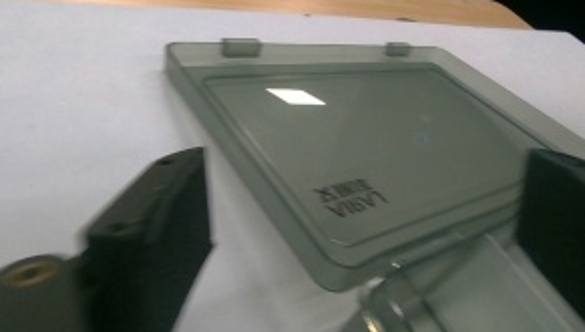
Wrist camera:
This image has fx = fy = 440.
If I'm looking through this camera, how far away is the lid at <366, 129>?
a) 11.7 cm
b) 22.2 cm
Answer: b
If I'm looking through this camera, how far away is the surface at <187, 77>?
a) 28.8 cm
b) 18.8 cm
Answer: b
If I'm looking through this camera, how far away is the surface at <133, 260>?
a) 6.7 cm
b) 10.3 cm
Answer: a
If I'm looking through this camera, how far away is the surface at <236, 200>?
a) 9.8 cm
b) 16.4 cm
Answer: b
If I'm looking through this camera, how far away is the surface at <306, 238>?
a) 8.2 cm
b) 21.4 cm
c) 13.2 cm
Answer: c
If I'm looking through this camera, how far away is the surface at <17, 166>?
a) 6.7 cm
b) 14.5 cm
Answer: b
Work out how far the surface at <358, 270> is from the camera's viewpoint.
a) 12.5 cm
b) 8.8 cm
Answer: a
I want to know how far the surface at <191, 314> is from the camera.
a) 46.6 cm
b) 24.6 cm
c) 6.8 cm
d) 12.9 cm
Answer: d
